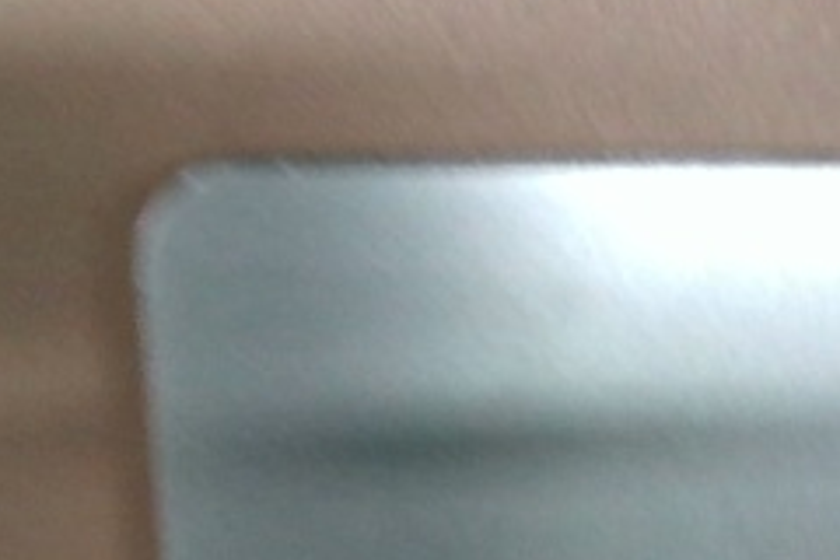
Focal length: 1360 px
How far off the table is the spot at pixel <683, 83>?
0.0 centimeters.
